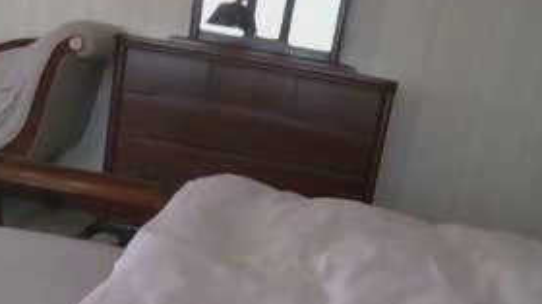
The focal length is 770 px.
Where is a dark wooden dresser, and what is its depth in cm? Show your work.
Location: (198, 109)
Endpoints: (110, 105), (383, 137)
Span in pixels = sqrt((383 - 110)^2 + (137 - 105)^2) = 275 px
Actual span ≈ 112.3 cm
Depth = focal length * actual span / span in pixels = 770 * 112.3 / 275 = 314.4 cm
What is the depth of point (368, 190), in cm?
316.6
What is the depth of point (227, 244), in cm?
123.2
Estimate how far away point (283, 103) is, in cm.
308.8
